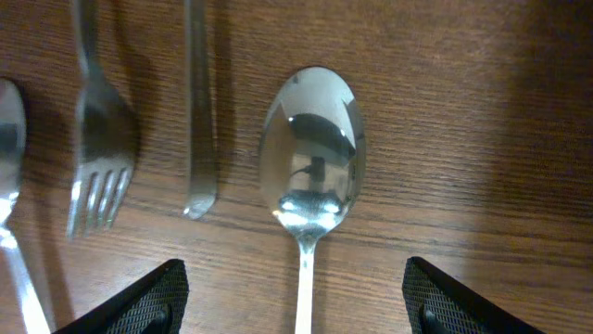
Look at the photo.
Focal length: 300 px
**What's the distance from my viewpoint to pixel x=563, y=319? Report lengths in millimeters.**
126 millimetres.

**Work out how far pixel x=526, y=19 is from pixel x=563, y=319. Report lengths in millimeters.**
123 millimetres.

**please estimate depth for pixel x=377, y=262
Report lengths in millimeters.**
131 millimetres.

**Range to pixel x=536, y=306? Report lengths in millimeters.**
126 millimetres.

